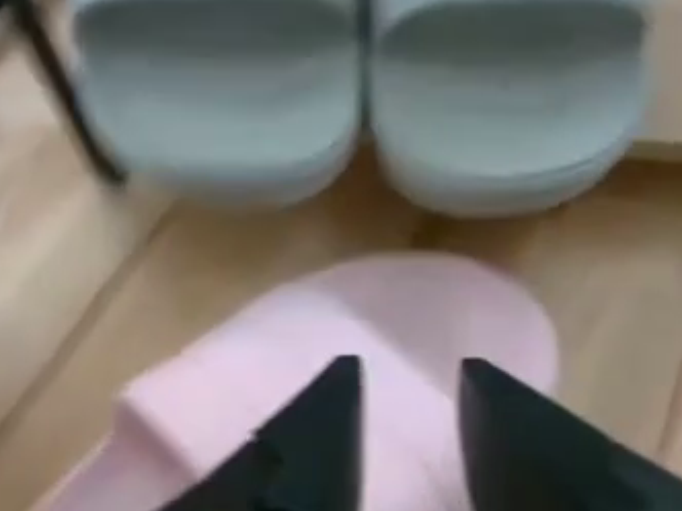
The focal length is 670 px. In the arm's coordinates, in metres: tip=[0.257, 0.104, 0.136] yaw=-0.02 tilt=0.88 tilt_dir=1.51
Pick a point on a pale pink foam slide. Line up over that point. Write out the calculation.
Pale pink foam slide: pixel (403, 403)
Going straight down, the gripper lands at: (377, 488)
Gap right in the picture ≈ 0.008 m
Gap up in the picture ≈ 0.025 m
Picture right, in the arm's axes = (cos(yaw), sin(yaw)) = (cos(-0.02), sin(-0.02)) = (1.000, -0.020)
Picture up, in the arm's axes = (-sin(yaw), cos(yaw)) = (0.020, 1.000)
Move = gap right · picture right + gap up · picture up = 0.008 · (1.000, -0.020) + 0.025 · (0.020, 1.000) = (0.009, 0.025) m
New position = tip + move = (0.257, 0.104) + (0.009, 0.025) = (0.266, 0.129) m
Distance to move = √(0.009² + 0.025²) = 0.027 m
Lined up already (within 0.02 m)? 0.027 ≥ 0.02, so no
